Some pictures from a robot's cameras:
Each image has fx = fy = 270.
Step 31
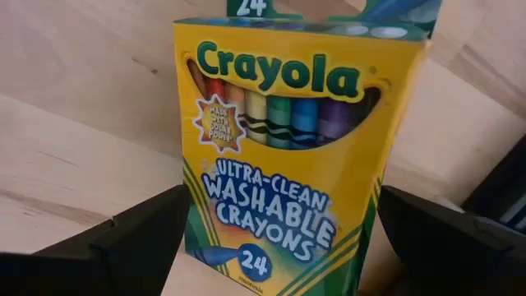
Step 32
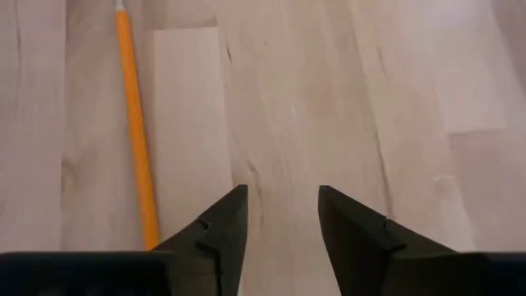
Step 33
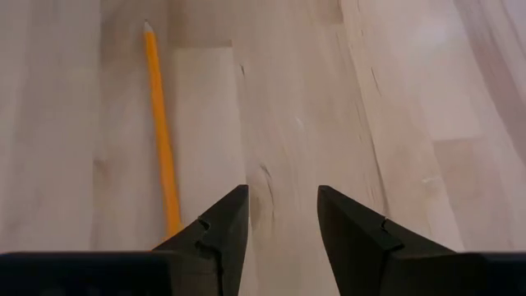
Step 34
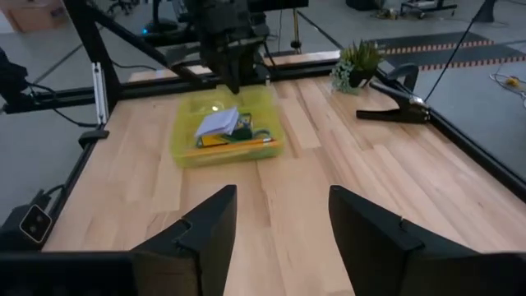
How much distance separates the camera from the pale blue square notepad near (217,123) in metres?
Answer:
Approximately 0.517 meters.
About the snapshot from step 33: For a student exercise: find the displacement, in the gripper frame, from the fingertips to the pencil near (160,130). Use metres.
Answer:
Move the gripper 0.075 meters left, 0.007 meters up and 0.067 meters forward.
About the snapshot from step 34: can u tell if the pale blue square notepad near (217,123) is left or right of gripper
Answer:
I'd say left.
